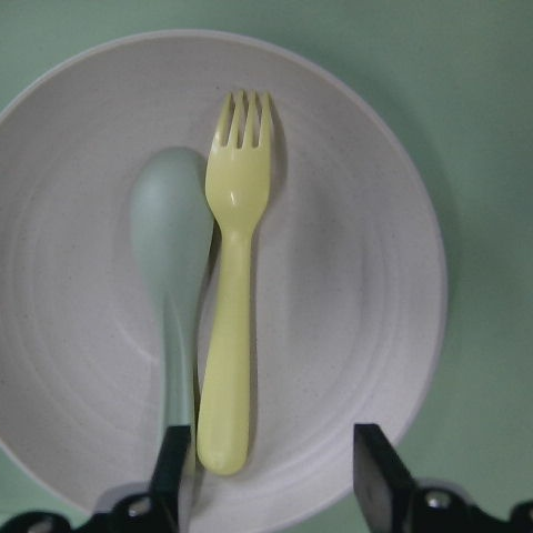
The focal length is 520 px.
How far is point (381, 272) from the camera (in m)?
0.215
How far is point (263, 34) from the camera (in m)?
0.215
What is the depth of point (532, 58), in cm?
20.3
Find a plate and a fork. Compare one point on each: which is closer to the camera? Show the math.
Plate: pixel (51, 328), depth ≈ 23.2 cm
Fork: pixel (239, 156), depth ≈ 20.6 cm
Comparison: 20.6 < 23.2
Closer: fork
